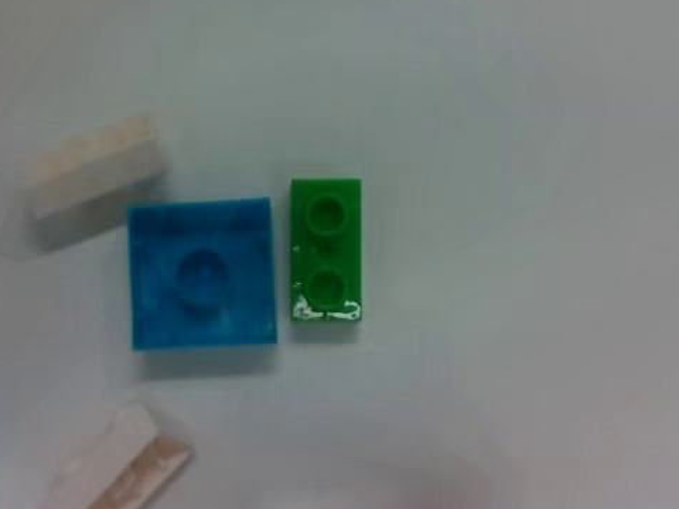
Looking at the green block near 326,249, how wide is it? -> 1.5 cm
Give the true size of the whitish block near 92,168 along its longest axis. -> 3.0 cm
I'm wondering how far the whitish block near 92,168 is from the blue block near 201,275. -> 3.3 cm
